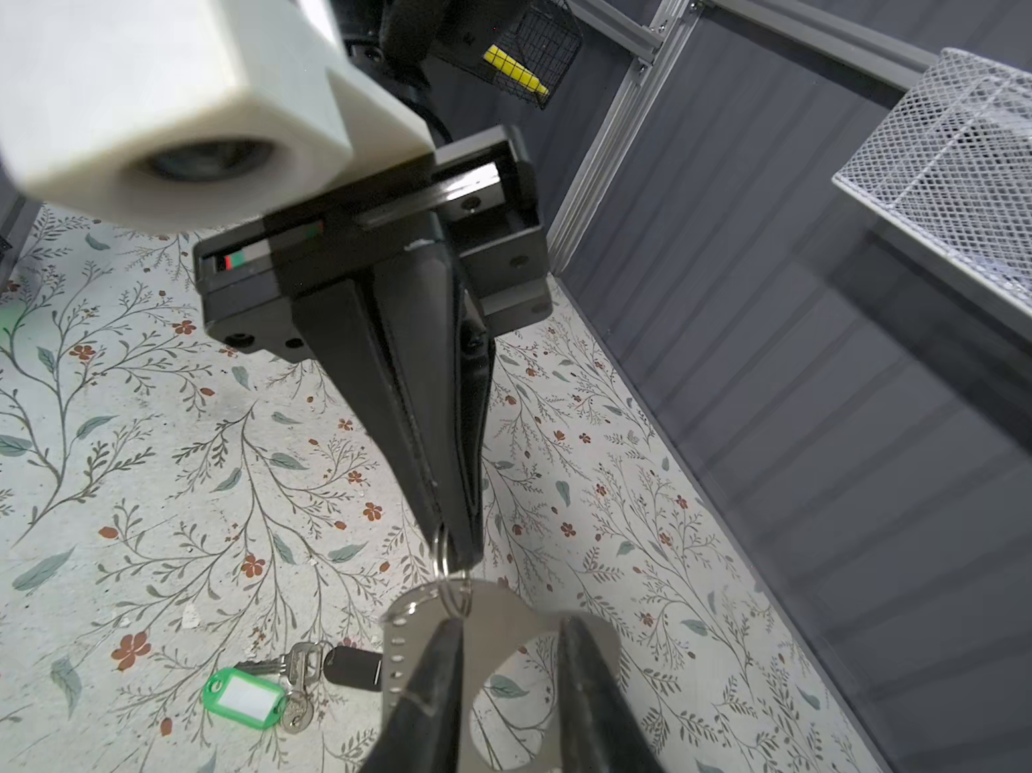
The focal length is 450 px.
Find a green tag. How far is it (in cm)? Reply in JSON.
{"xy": [238, 695], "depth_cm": 27.2}
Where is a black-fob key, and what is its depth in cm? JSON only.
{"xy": [352, 667], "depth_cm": 30.6}
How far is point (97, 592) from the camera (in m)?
0.278
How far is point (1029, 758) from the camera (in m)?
0.385
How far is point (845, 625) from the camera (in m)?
0.501
